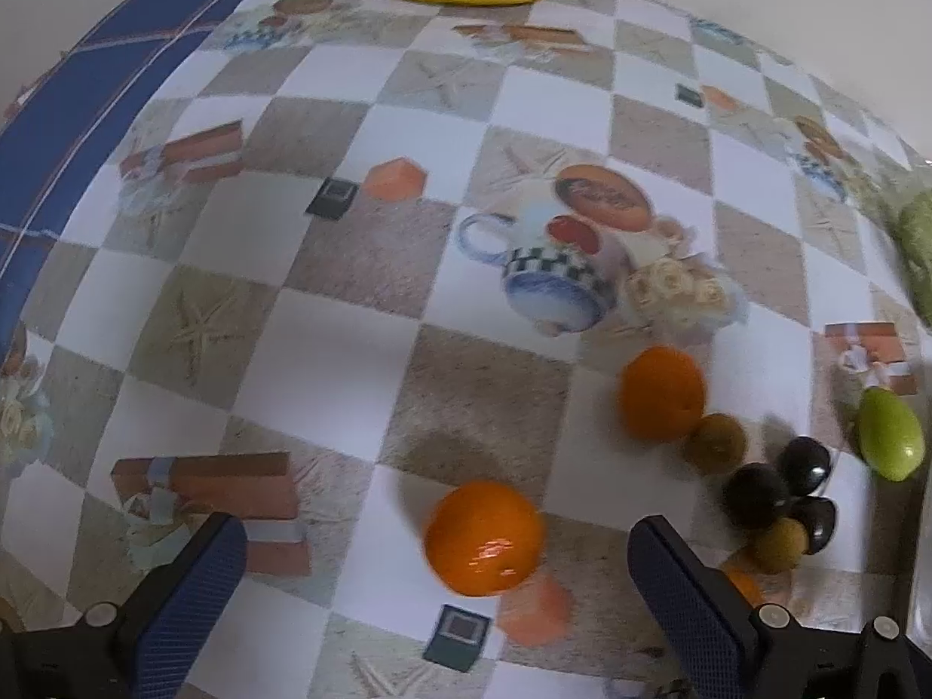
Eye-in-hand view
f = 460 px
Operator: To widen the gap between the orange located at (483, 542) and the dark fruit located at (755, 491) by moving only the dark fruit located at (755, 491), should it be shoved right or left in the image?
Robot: right
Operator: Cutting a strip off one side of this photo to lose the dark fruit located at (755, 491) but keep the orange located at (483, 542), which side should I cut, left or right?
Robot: right
